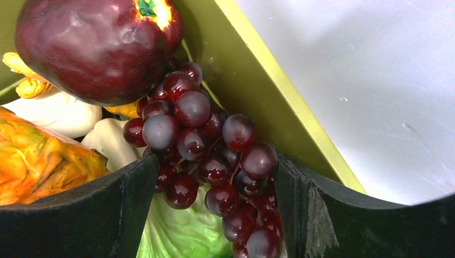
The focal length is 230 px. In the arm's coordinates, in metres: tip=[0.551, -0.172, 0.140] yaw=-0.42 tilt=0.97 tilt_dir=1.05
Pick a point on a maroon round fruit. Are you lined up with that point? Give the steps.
Maroon round fruit: at (133, 126)
Where the gripper would land if lowered straight down: (214, 158)
Error right in the image ≈ -0.051 m
Error up in the image ≈ 0.020 m
Image right, in the arm's axes = (cos(yaw), sin(yaw)) = (cos(-0.42), sin(-0.42)) = (0.913, -0.408)
Image up, in the arm's axes = (-sin(yaw), cos(yaw)) = (0.408, 0.913)
Move = error right × image right + error up × image up = -0.051 × (0.913, -0.408) + 0.020 × (0.408, 0.913) = (-0.038, 0.039) m
New position = tip + move = (0.551, -0.172) + (-0.038, 0.039) = (0.513, -0.133) m
Length of the move = √((-0.038)² + 0.039²) = 0.054 m
Lined up (within 0.02 m)? 0.054 ≥ 0.02, so no
